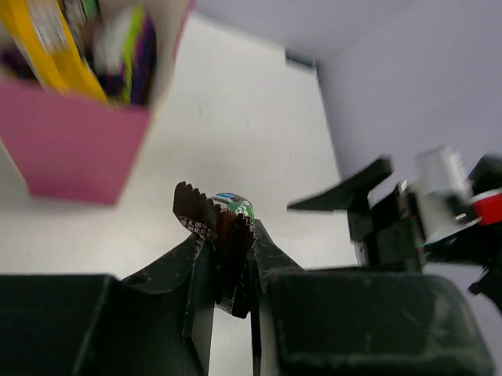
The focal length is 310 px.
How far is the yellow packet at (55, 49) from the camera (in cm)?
26.7
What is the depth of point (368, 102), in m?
0.78
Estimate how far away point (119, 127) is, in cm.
22.7
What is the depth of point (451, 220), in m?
0.23
